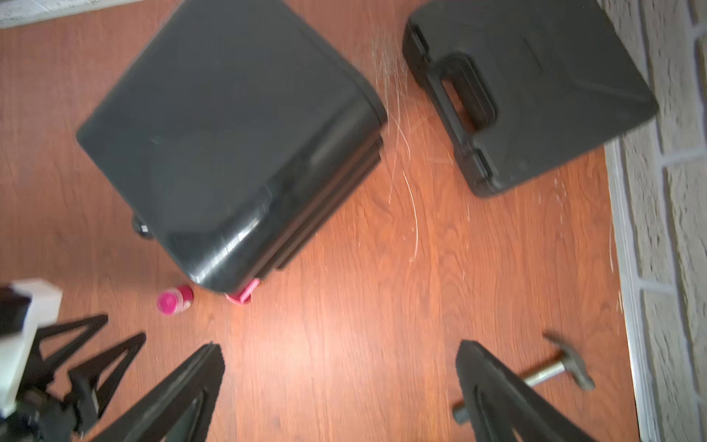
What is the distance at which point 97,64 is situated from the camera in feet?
1.36

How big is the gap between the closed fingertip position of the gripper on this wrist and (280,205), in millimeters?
120

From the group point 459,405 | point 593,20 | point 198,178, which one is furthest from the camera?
point 459,405

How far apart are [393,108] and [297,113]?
20.8 centimetres

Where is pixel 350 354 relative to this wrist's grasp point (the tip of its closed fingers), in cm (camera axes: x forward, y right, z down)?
(25.1, 1.0, 12.7)

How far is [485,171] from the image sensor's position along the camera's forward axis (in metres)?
0.28

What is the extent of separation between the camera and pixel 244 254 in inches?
7.54

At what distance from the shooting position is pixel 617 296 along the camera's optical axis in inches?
12.27

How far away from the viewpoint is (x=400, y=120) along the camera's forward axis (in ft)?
1.14

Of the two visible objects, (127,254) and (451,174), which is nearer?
(451,174)

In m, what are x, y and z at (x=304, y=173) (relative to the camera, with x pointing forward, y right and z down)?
(0.185, -0.029, -0.031)

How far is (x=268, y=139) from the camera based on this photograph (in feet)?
0.61

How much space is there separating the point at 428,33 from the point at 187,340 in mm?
509

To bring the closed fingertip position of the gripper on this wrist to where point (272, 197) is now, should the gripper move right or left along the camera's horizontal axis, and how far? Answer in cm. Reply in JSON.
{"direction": "left", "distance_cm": 5.3}

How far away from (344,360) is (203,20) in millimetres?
381

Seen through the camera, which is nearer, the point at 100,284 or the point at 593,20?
the point at 593,20

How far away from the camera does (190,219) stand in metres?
0.19

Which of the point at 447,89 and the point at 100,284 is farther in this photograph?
the point at 100,284

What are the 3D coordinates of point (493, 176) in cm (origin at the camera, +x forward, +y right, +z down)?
(27.3, 16.6, -4.2)

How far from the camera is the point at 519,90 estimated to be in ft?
0.89

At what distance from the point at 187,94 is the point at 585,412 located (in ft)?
1.78

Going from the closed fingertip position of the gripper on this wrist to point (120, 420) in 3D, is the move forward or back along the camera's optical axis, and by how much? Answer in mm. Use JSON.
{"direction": "back", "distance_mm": 38}

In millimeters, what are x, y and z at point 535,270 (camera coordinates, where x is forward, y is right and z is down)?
(322, 252, 64)

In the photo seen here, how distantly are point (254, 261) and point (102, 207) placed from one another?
0.38m

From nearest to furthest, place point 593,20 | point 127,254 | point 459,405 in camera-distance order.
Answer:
point 593,20, point 459,405, point 127,254

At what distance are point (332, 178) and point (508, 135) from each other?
210mm

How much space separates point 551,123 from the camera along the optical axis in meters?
0.27
